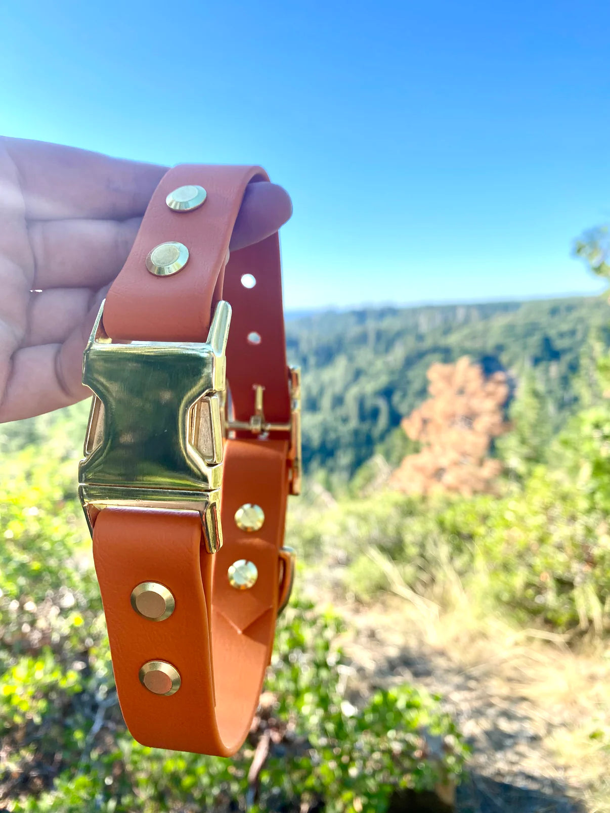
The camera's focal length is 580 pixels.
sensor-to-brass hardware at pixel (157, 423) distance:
128 mm
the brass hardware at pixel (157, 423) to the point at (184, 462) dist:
11 mm
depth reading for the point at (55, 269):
180 mm
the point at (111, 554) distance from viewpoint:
131 mm
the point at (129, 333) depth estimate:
135 mm
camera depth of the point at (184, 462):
127 mm
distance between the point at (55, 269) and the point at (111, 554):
96 mm
